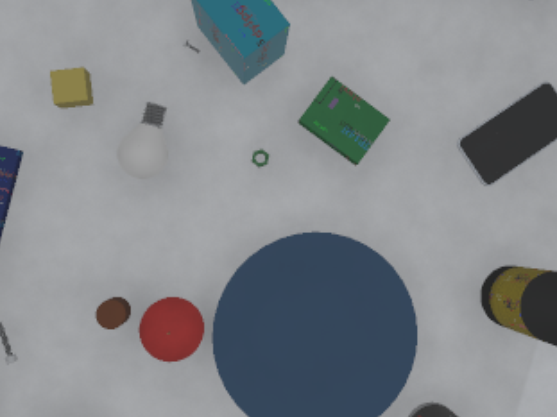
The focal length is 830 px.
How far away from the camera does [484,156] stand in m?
1.013

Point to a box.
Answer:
(342,120)

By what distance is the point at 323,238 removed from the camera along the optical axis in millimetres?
993

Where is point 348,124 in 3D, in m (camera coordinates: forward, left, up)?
(0.989, -0.084, 0.101)

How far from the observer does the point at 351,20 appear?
102.1 cm

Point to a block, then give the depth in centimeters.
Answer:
[72,88], 96.7 centimeters

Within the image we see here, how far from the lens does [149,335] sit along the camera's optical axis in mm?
940

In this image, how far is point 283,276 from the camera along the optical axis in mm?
1002

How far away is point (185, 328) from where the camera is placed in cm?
93.9

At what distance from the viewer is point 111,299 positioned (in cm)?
95.8

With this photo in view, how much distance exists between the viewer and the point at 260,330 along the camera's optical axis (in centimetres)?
100.2
